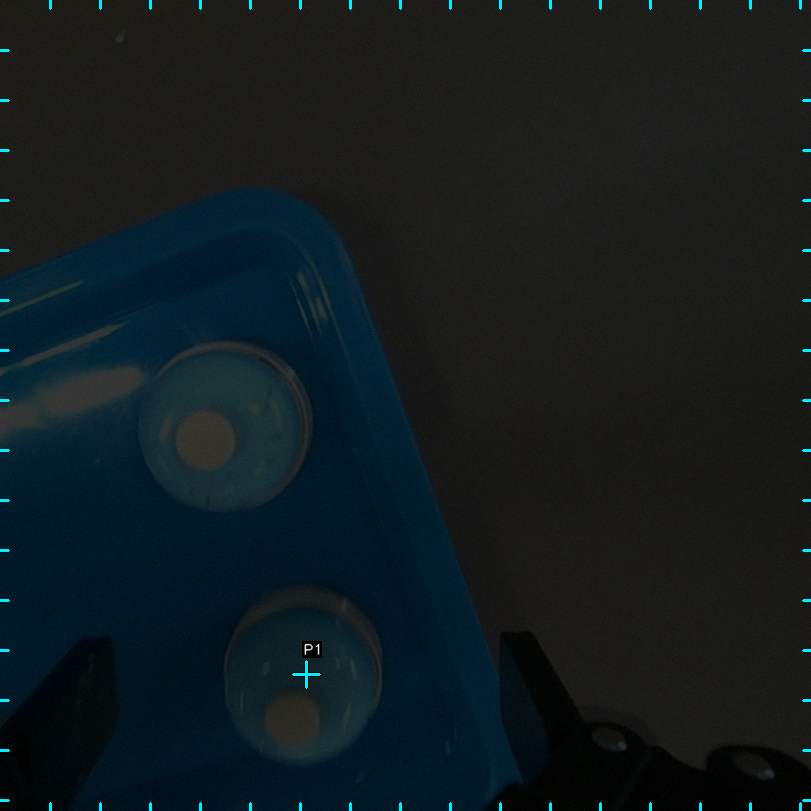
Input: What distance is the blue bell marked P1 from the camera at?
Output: about 237 mm
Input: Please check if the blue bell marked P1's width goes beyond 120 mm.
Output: nope
